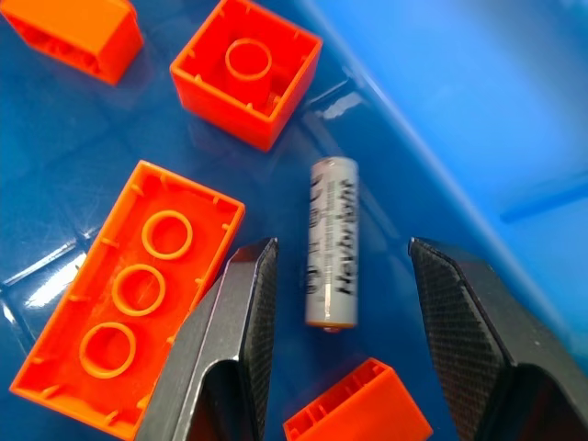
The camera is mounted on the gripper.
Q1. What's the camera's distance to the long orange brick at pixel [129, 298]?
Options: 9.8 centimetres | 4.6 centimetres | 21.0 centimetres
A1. 9.8 centimetres

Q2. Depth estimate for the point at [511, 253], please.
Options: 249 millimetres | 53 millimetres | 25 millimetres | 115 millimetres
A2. 115 millimetres

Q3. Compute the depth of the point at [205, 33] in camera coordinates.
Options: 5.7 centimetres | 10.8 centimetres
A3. 10.8 centimetres

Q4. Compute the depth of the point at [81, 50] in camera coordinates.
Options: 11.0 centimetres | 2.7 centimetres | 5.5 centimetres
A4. 11.0 centimetres

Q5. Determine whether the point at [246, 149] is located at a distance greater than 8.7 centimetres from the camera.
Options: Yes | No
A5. Yes

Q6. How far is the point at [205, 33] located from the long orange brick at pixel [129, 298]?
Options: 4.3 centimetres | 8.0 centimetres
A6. 8.0 centimetres

